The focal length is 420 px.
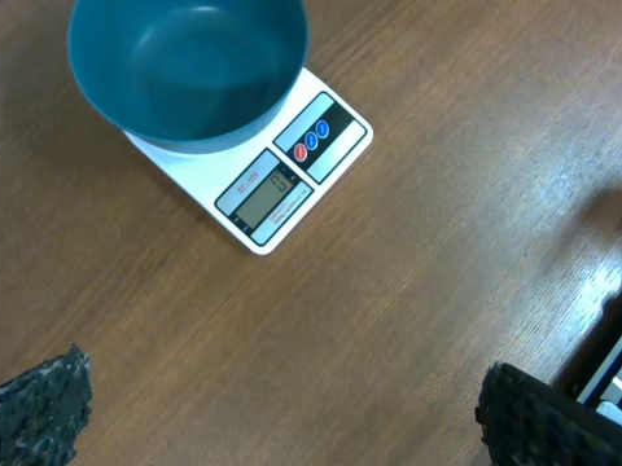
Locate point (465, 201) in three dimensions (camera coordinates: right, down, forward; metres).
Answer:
(0.139, -0.029, 0.385)

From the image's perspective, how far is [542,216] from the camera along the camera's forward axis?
38.6 centimetres

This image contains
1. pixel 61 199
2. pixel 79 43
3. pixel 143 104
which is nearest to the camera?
pixel 79 43

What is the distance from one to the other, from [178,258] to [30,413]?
294 millimetres

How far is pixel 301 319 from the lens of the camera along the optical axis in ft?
1.164

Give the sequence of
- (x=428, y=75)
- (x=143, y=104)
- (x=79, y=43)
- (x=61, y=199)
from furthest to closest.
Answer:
(x=428, y=75)
(x=61, y=199)
(x=143, y=104)
(x=79, y=43)

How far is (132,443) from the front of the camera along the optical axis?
0.327m

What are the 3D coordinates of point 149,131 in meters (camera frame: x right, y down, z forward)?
(-0.129, -0.081, 0.329)

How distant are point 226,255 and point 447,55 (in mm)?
288

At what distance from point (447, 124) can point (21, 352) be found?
423 millimetres

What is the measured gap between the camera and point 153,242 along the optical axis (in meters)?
0.360

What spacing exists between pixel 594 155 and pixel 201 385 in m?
0.409

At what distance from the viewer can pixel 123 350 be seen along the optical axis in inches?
13.40

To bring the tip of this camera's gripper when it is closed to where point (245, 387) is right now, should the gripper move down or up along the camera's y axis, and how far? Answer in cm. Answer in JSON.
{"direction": "down", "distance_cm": 9.3}

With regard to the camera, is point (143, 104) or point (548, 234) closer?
point (143, 104)

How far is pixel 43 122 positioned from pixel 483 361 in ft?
1.463

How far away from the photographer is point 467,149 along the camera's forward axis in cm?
39.5

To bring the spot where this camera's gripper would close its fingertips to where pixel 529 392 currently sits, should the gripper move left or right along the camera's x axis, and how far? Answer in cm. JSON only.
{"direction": "right", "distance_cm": 4.8}

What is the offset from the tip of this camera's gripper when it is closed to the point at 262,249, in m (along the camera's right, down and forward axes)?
(-0.036, -0.020, 0.256)

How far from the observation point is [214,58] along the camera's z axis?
355 mm

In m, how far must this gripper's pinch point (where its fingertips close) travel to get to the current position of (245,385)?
0.267

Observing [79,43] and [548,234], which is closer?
[79,43]

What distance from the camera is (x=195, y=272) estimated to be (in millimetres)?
357

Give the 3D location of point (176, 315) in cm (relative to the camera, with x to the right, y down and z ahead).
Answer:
(-11.3, 6.9, 34.9)

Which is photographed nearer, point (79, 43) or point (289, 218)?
point (79, 43)

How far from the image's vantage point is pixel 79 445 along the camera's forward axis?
32.4 centimetres

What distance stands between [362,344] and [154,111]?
0.259 meters
